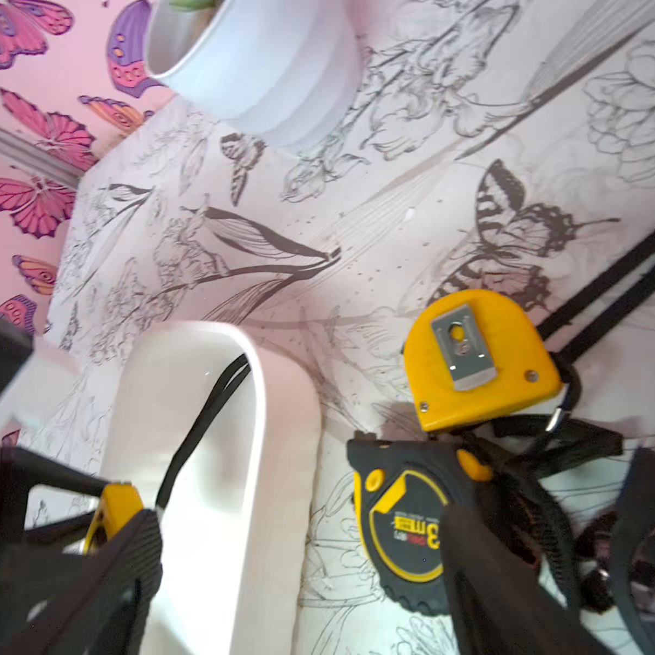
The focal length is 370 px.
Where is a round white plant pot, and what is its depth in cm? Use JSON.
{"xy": [271, 66], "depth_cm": 22.0}
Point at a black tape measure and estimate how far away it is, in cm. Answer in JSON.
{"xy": [412, 476], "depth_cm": 15.8}
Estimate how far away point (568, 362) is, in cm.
15.3
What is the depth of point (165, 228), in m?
0.44
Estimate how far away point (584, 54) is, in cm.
18.0
